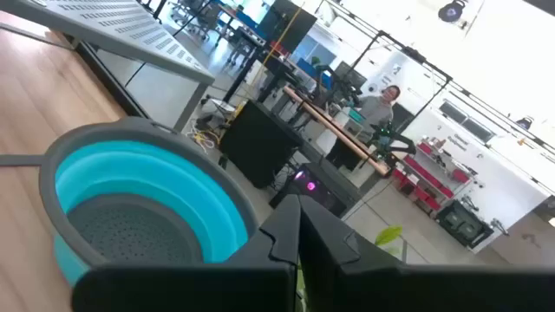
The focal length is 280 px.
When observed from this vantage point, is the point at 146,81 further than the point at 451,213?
No

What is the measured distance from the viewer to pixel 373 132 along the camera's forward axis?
2.914 metres

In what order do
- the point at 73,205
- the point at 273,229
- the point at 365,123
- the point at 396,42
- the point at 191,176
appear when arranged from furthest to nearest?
the point at 396,42 > the point at 365,123 > the point at 191,176 > the point at 73,205 > the point at 273,229

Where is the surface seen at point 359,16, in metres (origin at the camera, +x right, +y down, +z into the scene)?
(1.216, -2.048, 4.054)

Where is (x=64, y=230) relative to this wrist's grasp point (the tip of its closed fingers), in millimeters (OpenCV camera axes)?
(-138, 25, 58)

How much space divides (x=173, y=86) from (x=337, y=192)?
2.377 meters

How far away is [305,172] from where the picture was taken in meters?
2.400

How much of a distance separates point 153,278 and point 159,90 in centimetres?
336.5

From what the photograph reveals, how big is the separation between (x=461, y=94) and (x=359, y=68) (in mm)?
1511

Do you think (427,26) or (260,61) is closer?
(260,61)

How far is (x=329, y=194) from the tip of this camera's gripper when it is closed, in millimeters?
2290

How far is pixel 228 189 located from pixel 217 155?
230.7 centimetres

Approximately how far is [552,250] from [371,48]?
3.904m

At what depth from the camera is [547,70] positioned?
3456mm

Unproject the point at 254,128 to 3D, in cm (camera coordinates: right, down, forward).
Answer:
(-19.6, -26.7, 258.4)

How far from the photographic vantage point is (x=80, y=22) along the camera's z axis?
0.221 metres

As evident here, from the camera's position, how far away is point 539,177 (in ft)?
12.422

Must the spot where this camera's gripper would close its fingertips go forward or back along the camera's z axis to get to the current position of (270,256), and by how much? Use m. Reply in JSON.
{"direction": "back", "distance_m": 0.049}

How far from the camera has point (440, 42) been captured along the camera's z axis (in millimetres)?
3758

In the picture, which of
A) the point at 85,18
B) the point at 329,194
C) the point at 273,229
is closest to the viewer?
the point at 273,229

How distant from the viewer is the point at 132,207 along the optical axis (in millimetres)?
303

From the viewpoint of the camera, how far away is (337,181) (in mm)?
2579

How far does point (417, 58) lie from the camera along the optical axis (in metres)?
3.000

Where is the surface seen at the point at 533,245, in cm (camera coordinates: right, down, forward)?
(379.3, 129.3, 408.6)

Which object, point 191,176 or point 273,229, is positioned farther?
point 191,176

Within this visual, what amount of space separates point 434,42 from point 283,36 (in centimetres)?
229.5

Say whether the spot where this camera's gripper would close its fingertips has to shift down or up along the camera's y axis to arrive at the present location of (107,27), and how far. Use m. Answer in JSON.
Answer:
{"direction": "up", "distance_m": 0.137}
